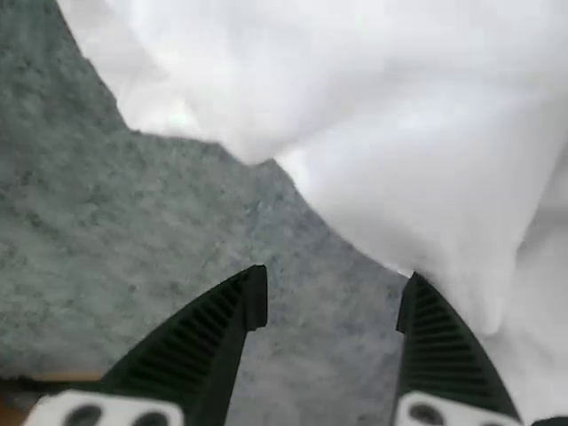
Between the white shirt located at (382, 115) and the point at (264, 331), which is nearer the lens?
The white shirt located at (382, 115).
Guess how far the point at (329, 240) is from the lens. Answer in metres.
About 0.154 m.
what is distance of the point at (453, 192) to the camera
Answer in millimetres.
About 133 mm.
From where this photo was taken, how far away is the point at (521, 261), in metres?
About 0.146 m.
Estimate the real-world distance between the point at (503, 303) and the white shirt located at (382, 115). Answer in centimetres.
About 9.3 cm.
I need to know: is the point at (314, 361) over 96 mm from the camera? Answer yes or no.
Yes.
